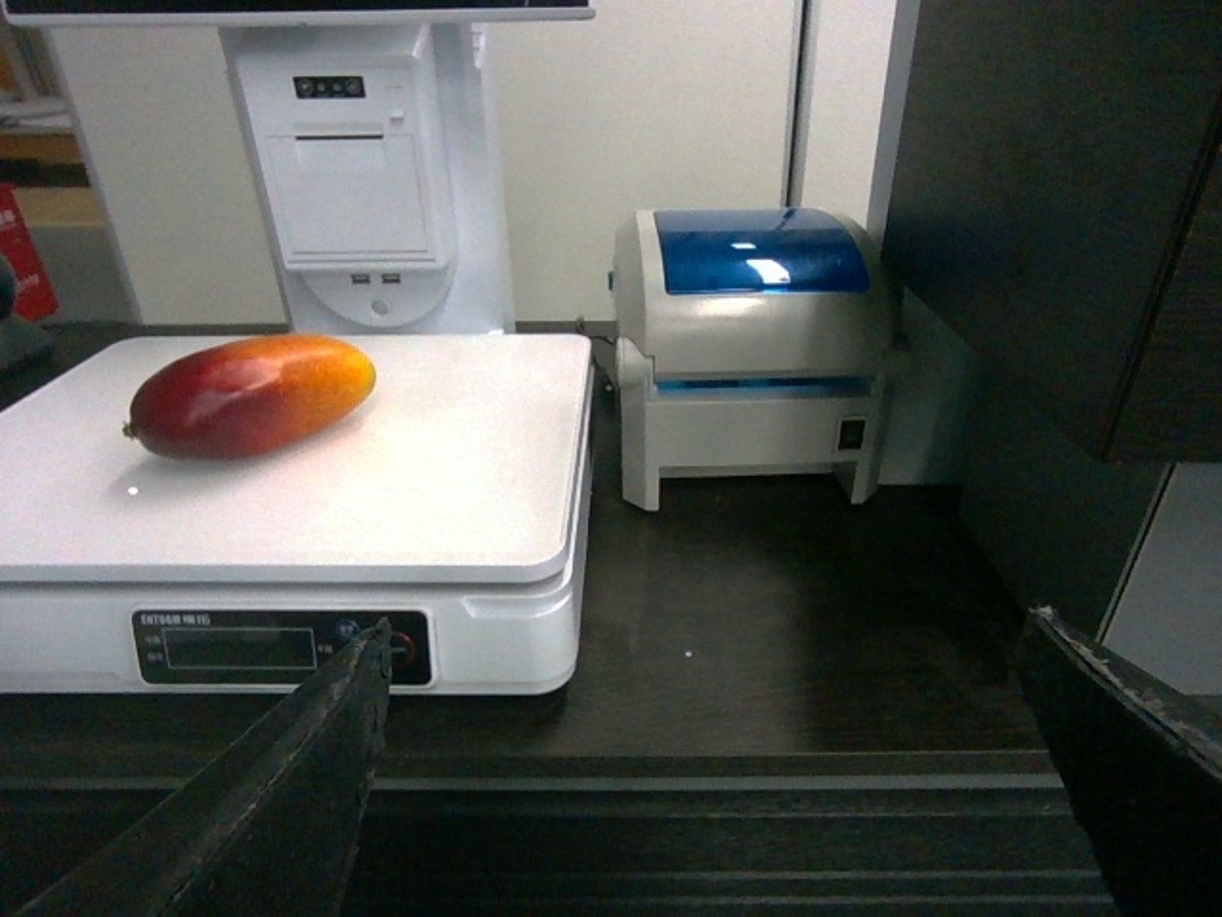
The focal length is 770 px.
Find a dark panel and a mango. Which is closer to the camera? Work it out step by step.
Dark panel: pixel (1072, 213), depth ≈ 26.9 cm
Mango: pixel (251, 396), depth ≈ 38.0 cm
Compare the depths: 26.9 < 38.0
Closer to the camera: dark panel
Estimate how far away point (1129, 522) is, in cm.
33.3
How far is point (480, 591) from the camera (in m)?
0.34
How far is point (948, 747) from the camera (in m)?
0.35
